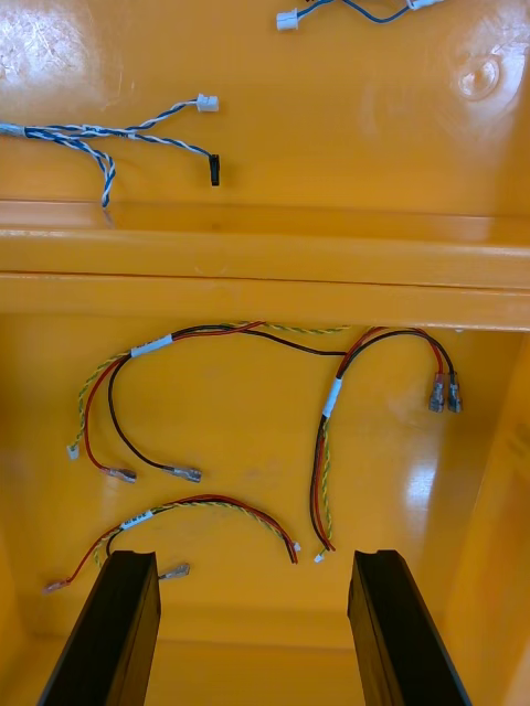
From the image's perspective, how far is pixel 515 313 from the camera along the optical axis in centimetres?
15.3

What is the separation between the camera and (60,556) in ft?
0.941

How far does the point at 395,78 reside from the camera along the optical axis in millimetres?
180

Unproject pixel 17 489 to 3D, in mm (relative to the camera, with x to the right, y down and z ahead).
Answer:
(-147, 84, 267)

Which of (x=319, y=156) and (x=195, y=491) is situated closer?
(x=319, y=156)

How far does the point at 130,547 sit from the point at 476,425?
22.6cm

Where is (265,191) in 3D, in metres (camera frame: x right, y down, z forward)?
(0.004, -0.073, 0.198)

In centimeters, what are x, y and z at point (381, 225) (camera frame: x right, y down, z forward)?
(5.1, -5.2, 17.8)

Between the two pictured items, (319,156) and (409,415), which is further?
(409,415)

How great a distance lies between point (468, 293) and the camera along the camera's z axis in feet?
0.494

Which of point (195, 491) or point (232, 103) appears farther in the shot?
point (195, 491)

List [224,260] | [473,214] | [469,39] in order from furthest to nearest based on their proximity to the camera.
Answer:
[473,214] → [469,39] → [224,260]

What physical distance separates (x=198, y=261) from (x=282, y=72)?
0.097 m

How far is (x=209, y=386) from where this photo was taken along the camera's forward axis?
23.6cm

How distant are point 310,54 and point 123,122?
3.31 inches

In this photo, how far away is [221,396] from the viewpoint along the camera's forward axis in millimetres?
239

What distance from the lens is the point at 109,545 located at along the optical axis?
0.281 meters

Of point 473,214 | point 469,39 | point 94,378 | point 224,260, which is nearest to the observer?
point 224,260

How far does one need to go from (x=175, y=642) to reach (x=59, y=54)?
364mm

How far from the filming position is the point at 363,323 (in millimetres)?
156

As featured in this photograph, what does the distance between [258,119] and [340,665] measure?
1.164ft

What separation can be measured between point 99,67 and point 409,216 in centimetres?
14.8

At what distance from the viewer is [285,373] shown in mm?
233
